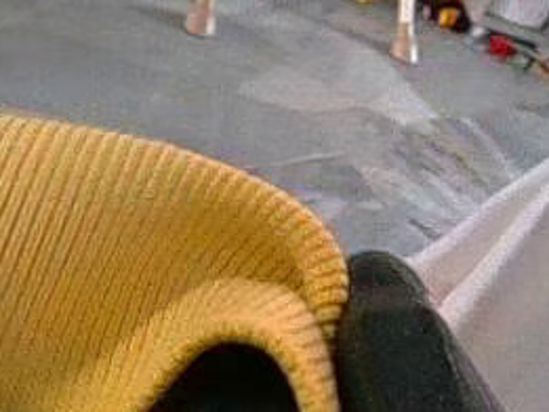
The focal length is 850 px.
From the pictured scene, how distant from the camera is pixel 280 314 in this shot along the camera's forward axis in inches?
2.56

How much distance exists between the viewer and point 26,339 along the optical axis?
73 millimetres

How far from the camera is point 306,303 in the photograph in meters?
0.067

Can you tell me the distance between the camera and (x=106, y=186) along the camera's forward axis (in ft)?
0.237

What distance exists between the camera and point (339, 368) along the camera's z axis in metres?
0.065

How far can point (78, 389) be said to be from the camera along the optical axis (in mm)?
73

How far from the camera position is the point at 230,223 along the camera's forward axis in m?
0.071

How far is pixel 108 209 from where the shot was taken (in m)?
0.072

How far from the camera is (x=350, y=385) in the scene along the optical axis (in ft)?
0.206
